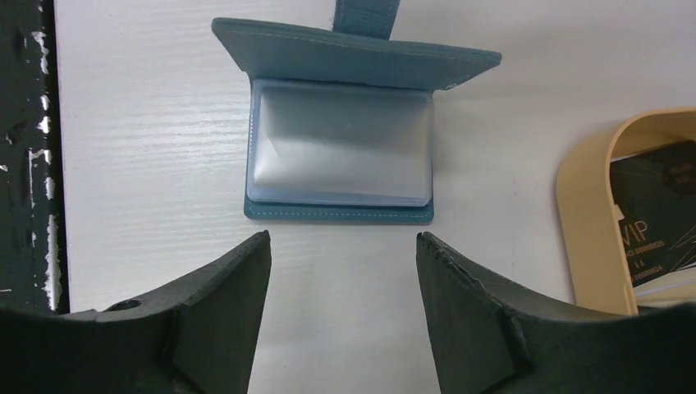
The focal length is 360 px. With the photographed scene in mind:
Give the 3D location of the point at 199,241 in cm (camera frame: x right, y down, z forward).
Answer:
(-7.8, 2.3, 18.8)

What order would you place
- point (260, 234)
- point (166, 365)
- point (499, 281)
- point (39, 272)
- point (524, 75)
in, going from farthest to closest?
1. point (524, 75)
2. point (39, 272)
3. point (260, 234)
4. point (499, 281)
5. point (166, 365)

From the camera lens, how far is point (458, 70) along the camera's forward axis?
5.62 inches

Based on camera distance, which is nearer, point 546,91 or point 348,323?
point 348,323

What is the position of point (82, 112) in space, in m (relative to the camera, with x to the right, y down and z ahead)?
(-0.142, -0.047, 0.190)

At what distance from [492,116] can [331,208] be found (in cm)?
11.6

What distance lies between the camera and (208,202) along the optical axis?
0.626 ft

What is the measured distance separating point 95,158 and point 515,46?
0.255 metres

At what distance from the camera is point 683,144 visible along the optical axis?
0.207m

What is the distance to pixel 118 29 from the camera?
197 millimetres

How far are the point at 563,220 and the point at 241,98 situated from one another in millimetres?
197

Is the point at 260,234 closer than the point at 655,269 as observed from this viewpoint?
Yes

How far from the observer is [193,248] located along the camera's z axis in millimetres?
187

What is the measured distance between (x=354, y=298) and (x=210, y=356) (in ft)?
0.385

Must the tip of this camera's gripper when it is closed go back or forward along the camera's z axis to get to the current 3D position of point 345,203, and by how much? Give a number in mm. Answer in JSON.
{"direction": "forward", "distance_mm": 34}

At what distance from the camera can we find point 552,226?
0.693ft

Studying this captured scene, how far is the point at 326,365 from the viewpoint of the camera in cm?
18.7

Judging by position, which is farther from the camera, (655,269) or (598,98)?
(598,98)

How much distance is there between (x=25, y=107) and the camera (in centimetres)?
18.6

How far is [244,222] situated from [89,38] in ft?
0.440

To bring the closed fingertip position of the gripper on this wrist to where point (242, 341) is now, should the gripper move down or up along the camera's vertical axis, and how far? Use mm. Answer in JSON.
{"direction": "down", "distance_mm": 27}

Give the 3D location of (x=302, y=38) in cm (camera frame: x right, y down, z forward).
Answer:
(-1.5, -5.5, 12.2)

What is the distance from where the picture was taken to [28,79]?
188 millimetres

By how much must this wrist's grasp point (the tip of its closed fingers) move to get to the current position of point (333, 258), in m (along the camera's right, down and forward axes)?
(-0.005, 0.016, 0.045)

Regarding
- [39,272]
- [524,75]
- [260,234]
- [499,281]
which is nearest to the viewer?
[499,281]

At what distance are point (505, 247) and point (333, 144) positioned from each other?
11.7cm

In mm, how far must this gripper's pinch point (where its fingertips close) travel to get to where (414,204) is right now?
54
